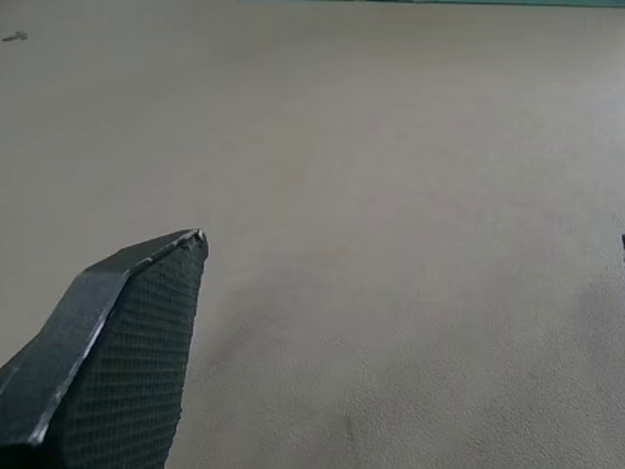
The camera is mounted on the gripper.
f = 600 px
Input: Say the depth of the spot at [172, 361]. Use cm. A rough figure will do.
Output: Estimated at 9 cm.
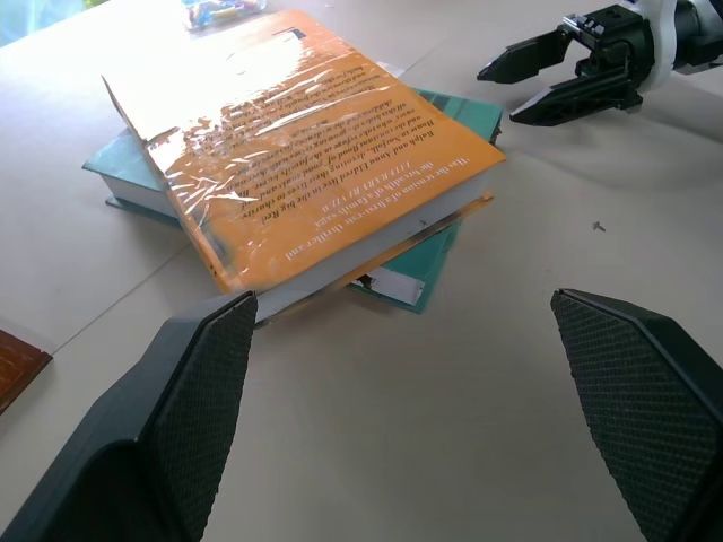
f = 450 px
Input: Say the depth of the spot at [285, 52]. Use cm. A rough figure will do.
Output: Estimated at 31 cm.
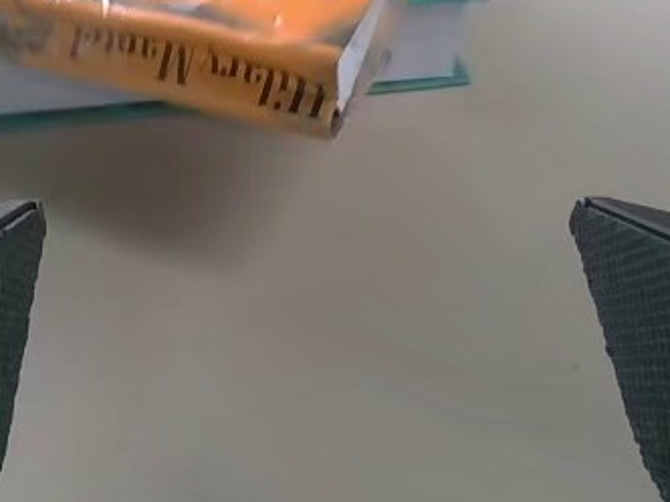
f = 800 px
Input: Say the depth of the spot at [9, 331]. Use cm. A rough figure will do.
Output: Estimated at 9 cm.
